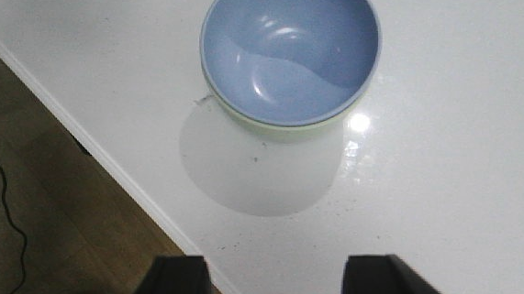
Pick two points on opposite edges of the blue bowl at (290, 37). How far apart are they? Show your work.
Actual size ~ 13.3 cm
Edges: (200, 44), (377, 44)
Size in the image = 377 - 200 = 177 px
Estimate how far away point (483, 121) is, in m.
0.400
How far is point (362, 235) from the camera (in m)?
0.355
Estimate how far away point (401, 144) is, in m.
0.389
